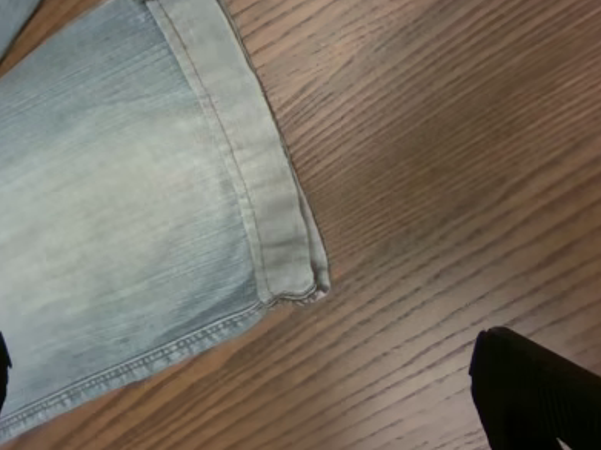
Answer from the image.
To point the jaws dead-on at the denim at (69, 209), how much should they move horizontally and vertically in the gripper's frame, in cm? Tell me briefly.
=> Move 10.3 cm left and 7.5 cm down.
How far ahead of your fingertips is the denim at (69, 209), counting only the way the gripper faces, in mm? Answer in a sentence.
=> The approach depth from the fingertips to the denim at (69, 209) is about 192 mm.
